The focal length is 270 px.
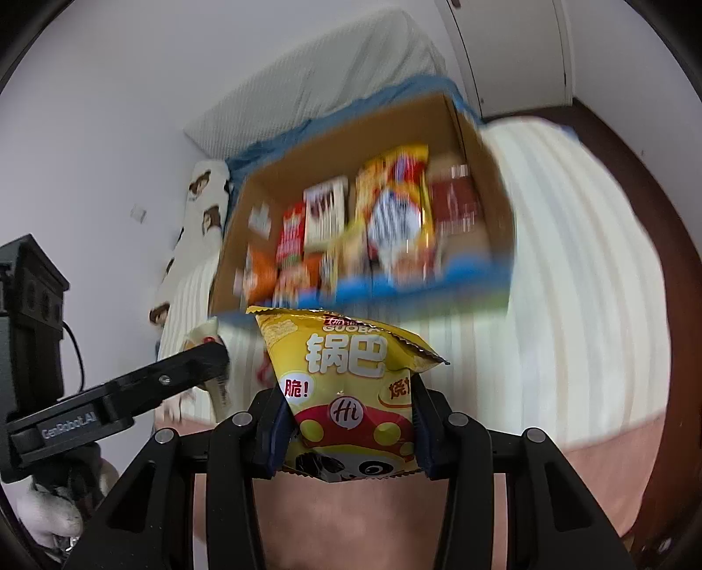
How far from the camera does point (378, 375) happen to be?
88 millimetres

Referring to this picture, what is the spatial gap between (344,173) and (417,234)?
0.566 ft

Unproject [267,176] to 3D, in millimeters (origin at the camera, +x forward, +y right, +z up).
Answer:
(389, -135, 195)

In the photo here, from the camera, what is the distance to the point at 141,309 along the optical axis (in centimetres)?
97.4

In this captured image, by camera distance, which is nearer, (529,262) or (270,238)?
(529,262)

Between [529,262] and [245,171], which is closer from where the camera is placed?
[529,262]

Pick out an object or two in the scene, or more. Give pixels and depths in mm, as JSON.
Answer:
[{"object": "yellow chip bag", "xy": [347, 373], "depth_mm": 87}]

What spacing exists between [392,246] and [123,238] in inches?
51.10

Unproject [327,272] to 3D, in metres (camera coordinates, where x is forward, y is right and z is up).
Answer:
(0.320, -0.029, 0.029)

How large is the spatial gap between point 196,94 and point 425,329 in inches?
68.36

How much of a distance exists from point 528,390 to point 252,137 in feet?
5.55

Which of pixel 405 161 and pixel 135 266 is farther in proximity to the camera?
pixel 135 266

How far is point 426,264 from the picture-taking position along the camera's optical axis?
0.893 ft

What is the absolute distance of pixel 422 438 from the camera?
0.250 ft

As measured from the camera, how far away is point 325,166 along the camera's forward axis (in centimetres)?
37.5

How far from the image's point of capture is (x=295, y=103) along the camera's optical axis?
117.2cm

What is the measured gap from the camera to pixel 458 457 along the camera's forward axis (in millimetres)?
61

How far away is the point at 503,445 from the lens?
0.211ft
